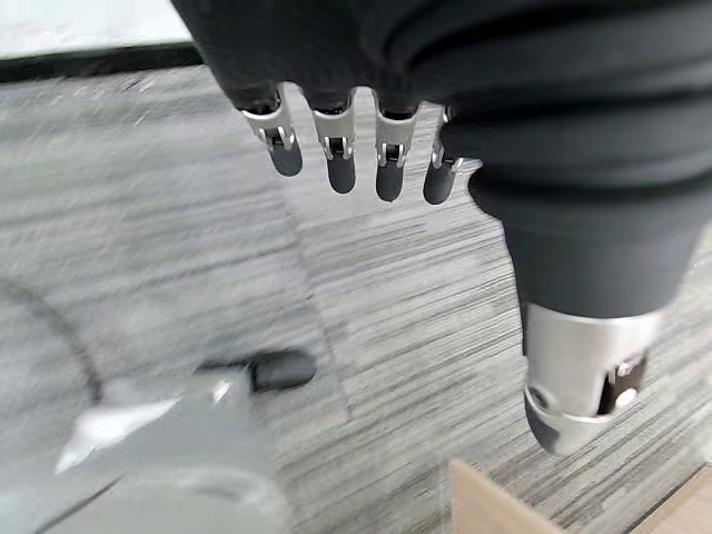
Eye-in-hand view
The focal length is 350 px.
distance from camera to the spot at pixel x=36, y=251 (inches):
19.8
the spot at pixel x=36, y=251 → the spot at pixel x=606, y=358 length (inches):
26.9
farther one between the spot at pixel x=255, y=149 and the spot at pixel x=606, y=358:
spot at pixel x=255, y=149
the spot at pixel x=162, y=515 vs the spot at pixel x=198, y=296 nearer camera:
spot at pixel x=162, y=515
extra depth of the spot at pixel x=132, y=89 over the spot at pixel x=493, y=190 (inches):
19.9
